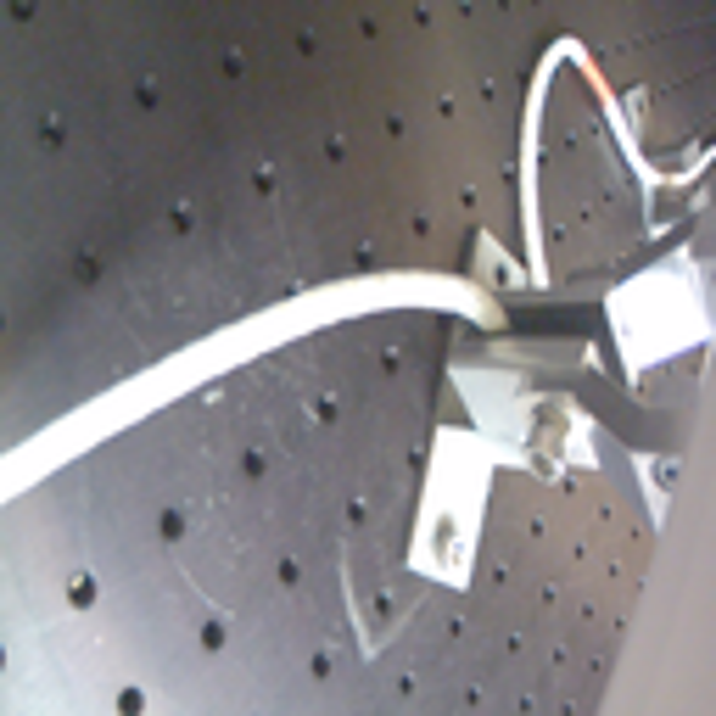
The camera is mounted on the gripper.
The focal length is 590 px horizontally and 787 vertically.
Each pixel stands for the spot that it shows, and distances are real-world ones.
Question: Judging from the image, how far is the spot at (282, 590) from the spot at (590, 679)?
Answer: 0.172 m

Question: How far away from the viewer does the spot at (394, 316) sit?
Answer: 0.175 m

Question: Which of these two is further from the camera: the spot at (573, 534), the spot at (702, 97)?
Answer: The spot at (702, 97)

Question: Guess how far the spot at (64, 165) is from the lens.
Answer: 0.119 m

